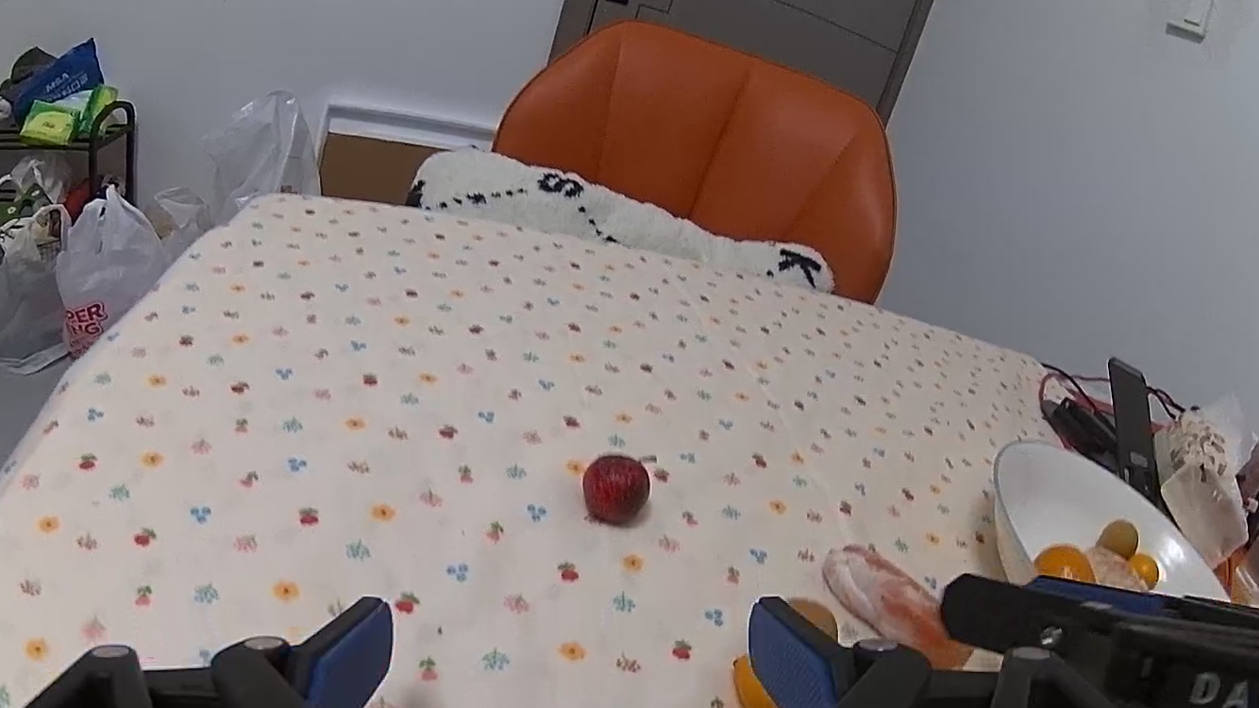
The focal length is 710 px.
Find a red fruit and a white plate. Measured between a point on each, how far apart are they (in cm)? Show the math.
Red fruit: at (615, 481), depth ~ 25.4 cm
White plate: at (1055, 495), depth ~ 33.3 cm
Offset across the image ~ 26.0 cm
Depth offset = 33.3 - 25.4 = 7.9 cm
Distance = sqrt(offset across the image**2 + depth offset**2) = sqrt(26.0**2 + 7.9**2) = 27.2 cm
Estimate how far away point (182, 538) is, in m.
0.20
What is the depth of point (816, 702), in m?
0.10
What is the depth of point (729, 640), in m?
0.23
